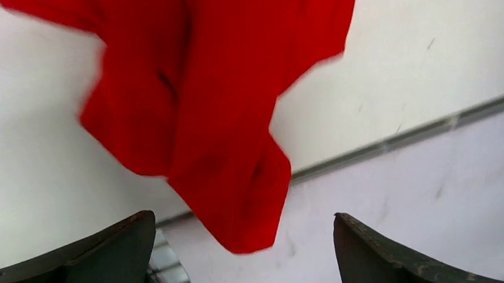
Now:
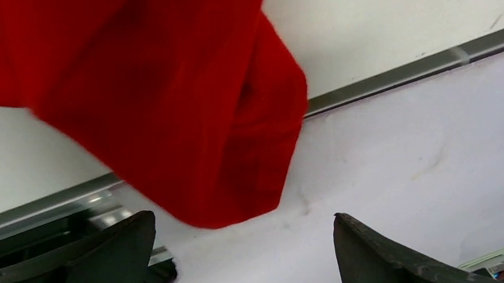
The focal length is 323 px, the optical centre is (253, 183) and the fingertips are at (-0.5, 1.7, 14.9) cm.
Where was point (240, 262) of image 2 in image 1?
out of view
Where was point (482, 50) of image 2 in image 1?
[395, 141]
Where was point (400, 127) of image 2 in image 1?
[352, 189]
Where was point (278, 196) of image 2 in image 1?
[274, 236]
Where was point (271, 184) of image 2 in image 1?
[268, 228]
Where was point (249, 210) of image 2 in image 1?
[254, 246]
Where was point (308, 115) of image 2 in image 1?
[292, 181]
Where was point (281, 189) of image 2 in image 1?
[276, 231]
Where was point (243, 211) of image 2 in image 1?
[250, 246]
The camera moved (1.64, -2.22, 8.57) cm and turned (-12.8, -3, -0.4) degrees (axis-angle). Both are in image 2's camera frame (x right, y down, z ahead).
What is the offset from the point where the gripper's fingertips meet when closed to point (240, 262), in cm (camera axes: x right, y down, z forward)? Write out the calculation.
In image 1: out of view, so can't triangulate
Estimated depth ≈ 25.9 cm
Right of the camera = (x - centre x) × depth / focal length = (240 - 253) × 25.9 / 323 = -1.0 cm
Down from the camera = (y - centre y) × depth / focal length = (262 - 183) × 25.9 / 323 = 6.3 cm
Offset = (right, down, depth) - fingertips = (-1.0, 6.3, 25.9) - (-0.5, 1.7, 14.9) = (-0.5, 4.6, 11.0) cm
Is that point where the fingertips would close? no
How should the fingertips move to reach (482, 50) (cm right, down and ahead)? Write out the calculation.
In image 1: (395, 141)
Lens distortion: small
Without the rotation = (395, 141) rotated by (12.8, 3, 0.4) degrees = (425, 63)
Parallax in x = 425 - 482 = -57 px
Pixels from centre = 425 - 253 = 172 px
Depth = (focal length × move right - pixels from centre × move ahead) / parallax = (323 × 1.64 - 172 × 8.57) / (-57) = (529.72 - 1474.04) / (-57) = -944.32 / (-57) = 16.6 cm
Right of the camera ≈ 12.0 cm
Down from the camera ≈ -6.9 cm
Offset = (right, down, depth) - fingertips = (12.0, -6.9, 16.6) - (-0.5, 1.7, 14.9) = (12.5, -8.6, 1.7) cm
Is that point where the fingertips would close? no
